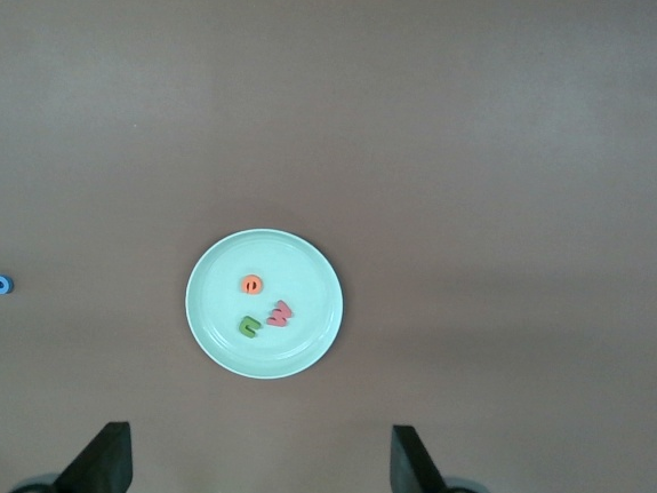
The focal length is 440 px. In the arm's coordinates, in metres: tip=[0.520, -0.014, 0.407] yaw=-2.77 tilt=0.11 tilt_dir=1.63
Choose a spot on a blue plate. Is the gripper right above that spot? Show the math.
Blue plate: at (297, 277)
Where the gripper would land: (293, 250)
Gap right in the picture ≈ 0.005 m
Gap up in the picture ≈ -0.035 m
Picture right, in the arm's axes = (cos(yaw), sin(yaw)) = (cos(-2.77), sin(-2.77)) = (-0.932, -0.363)
Picture up, in the arm's axes = (-sin(yaw), cos(yaw)) = (0.363, -0.932)
Move = gap right · picture right + gap up · picture up = 0.005 · (-0.932, -0.363) + (-0.035) · (0.363, -0.932) = (-0.017, 0.031) m
New position = tip + move = (0.520, -0.014) + (-0.017, 0.031) = (0.503, 0.017) m
Length of the move = √((-0.017)² + 0.031²) = 0.035 m
Lined up (within 0.02 m)? 0.035 ≥ 0.02, so no
